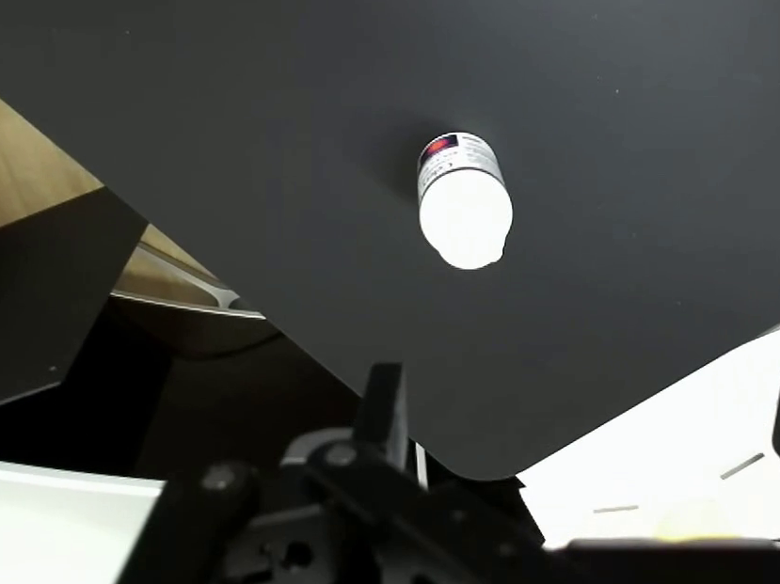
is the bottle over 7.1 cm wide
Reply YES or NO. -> NO
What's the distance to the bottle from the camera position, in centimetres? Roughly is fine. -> 40 cm
